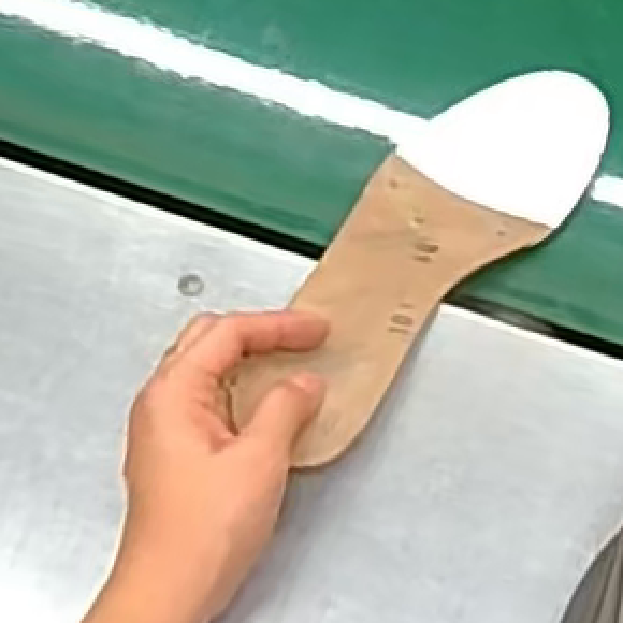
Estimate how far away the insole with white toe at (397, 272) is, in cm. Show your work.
Endpoints: (571, 72), (238, 421)
Real size ≈ 21.8 cm
Size in the image = √((571 − 238)² + (421 − 72)²) = 482 px
Focal length ≈ 1360 px
Depth = focal length × real size / size in the image = 1360 × 21.8 / 482 = 61.5 cm
